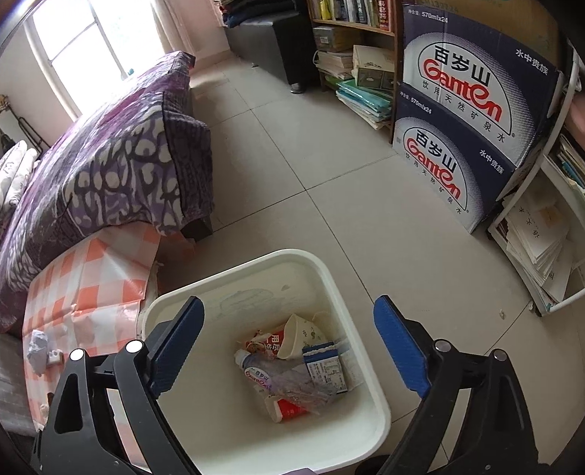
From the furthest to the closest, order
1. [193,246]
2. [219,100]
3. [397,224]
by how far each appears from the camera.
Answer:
[219,100]
[193,246]
[397,224]

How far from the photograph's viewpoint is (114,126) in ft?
1.165

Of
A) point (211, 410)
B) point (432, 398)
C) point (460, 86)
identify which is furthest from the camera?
point (460, 86)

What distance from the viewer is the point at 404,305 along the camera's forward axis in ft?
1.404

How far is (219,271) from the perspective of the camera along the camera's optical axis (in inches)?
21.30

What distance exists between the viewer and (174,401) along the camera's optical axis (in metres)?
0.189

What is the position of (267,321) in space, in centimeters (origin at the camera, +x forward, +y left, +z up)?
(37.7, 4.3, -14.5)

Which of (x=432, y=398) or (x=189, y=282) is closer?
(x=432, y=398)

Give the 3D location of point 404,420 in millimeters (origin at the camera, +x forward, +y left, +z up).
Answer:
(309, -226, -367)

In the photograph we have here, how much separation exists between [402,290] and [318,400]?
281 mm

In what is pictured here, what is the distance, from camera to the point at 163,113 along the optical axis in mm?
346

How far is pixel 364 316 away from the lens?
435 millimetres

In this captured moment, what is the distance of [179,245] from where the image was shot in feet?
1.746

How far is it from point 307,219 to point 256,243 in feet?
0.456

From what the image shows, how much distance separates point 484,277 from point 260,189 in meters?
0.656

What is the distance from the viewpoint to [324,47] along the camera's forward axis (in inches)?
26.13

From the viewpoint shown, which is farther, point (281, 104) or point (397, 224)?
point (281, 104)

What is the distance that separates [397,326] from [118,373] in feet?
0.348

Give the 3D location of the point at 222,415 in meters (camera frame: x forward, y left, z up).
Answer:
(0.255, 0.104, -0.267)

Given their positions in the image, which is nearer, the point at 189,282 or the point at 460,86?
the point at 460,86

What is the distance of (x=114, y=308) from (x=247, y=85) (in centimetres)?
132.3

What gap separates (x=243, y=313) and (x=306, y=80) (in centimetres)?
100.5

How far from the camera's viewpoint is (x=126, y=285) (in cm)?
27.5
